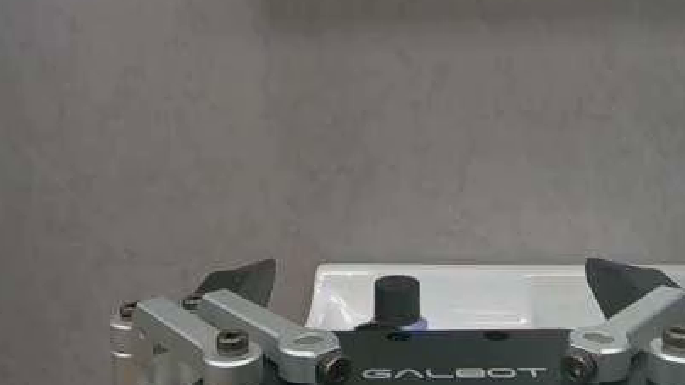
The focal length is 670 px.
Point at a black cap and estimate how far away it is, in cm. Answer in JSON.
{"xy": [397, 295], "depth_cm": 47.6}
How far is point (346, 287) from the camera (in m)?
0.661
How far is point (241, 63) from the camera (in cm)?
67.4
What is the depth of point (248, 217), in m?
0.693
